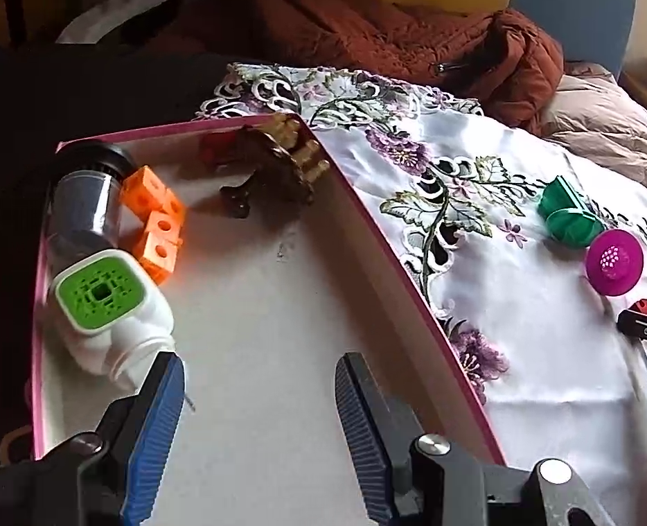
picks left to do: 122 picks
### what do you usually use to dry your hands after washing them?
A towel

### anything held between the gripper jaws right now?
No, the jaws are open with nothing held between them.

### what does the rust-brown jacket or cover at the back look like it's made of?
It looks like a padded, quilted fabric.

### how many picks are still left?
There are 122 picks left.

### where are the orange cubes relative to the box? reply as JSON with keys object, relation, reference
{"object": "orange cubes", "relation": "in", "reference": "box"}

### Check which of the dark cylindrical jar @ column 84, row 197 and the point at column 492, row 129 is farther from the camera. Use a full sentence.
Of the dark cylindrical jar @ column 84, row 197 and the point at column 492, row 129, the one with the larger depth is the point at column 492, row 129.

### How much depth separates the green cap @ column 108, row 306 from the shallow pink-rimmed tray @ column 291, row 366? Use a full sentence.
The shallow pink-rimmed tray @ column 291, row 366 is farther from the camera than the green cap @ column 108, row 306 by 46 mm.

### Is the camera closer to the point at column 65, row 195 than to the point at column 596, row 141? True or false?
true

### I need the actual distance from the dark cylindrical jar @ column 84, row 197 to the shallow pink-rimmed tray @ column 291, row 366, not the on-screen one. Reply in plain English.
Straight-line distance, the dark cylindrical jar @ column 84, row 197 to the shallow pink-rimmed tray @ column 291, row 366: 144 mm.

